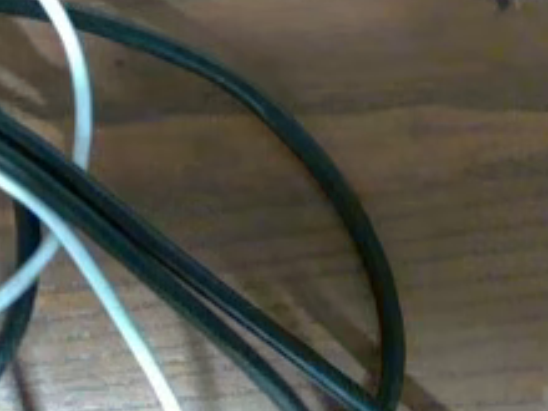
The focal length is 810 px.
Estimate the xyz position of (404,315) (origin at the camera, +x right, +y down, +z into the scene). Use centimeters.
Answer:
(2.6, 2.3, 17.5)

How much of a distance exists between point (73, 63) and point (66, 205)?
3.5cm

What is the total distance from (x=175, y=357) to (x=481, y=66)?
0.090 metres

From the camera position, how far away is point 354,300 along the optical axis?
17.5 cm

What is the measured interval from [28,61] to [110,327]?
0.062 m

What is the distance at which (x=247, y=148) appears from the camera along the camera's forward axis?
0.581 feet

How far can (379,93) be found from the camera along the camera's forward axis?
18.1 cm

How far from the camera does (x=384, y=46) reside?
18.2 cm

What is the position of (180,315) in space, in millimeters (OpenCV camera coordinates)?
(-20, 23, 165)

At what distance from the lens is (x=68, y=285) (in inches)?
6.71

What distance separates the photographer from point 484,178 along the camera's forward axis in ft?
0.591

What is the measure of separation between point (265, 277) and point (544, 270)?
0.189 ft

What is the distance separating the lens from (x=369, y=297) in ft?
0.574

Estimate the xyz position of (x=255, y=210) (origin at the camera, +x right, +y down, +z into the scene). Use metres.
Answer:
(-0.005, 0.001, 0.176)

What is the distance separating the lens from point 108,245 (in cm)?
15.7

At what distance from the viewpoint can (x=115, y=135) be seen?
0.175 metres

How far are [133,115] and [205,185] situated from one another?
2.2 cm

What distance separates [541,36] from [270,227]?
0.071 metres
